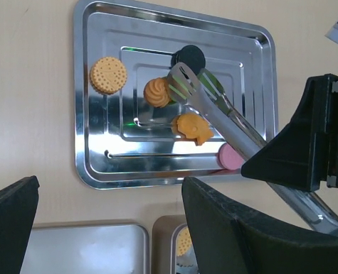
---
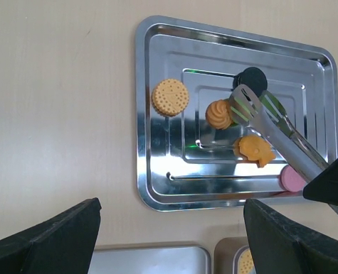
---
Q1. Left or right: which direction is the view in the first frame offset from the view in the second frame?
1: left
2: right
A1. 2

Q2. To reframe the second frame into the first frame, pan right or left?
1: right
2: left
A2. 1

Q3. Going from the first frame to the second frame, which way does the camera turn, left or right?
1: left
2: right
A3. 1

